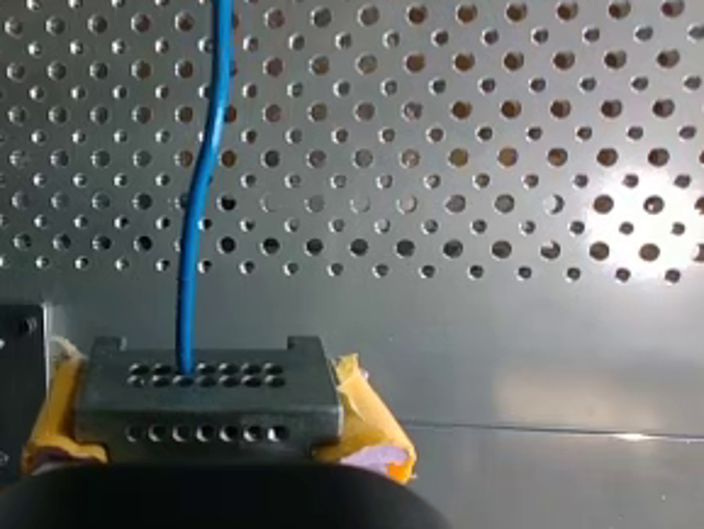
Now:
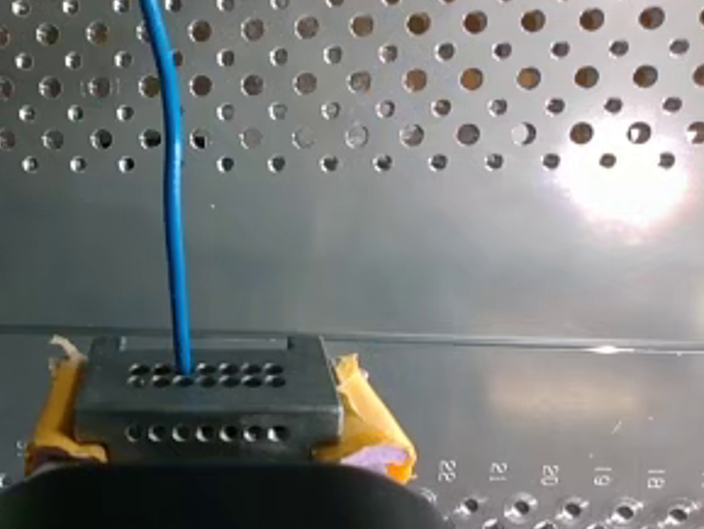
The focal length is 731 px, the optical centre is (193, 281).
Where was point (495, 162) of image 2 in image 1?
[524, 272]
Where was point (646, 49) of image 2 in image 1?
[653, 183]
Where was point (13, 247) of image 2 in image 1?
[104, 333]
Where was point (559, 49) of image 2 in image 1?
[578, 180]
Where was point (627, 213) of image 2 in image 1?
[638, 319]
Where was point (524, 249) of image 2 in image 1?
[550, 347]
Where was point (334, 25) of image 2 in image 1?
[386, 157]
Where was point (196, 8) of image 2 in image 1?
[268, 140]
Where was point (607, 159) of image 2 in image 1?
[621, 273]
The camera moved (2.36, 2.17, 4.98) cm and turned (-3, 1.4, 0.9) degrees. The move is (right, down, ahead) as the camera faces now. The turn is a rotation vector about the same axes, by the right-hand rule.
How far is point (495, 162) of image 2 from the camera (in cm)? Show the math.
Match in image 1: (524, 272)
Lens distortion: small
Corrected for the turn = (524, 272) rotated by (3, -1.4, -0.9) degrees = (503, 229)
Shift in y = 229 - 162 = 67 px
Pixels from centre = 229 - 281 = -52 px
Depth = (focal length * move down - pixels from centre * move ahead) / shift = (731 * 2.17 - (-52) * 4.98) / 67 = (1586.27 - (-258.96)) / 67 = 1845.23 / 67 = 27.5 cm
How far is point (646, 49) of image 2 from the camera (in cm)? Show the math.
Match in image 1: (653, 183)
Lens distortion: small
Corrected for the turn = (653, 183) rotated by (3, -1.4, -0.9) degrees = (630, 138)
Shift in y = 138 - 49 = 89 px
Pixels from centre = 138 - 281 = -143 px
Depth = (focal length * move down - pixels from centre * move ahead) / shift = (731 * 2.17 - (-143) * 4.98) / 89 = (1586.27 - (-712.14)) / 89 = 2298.41 / 89 = 25.8 cm
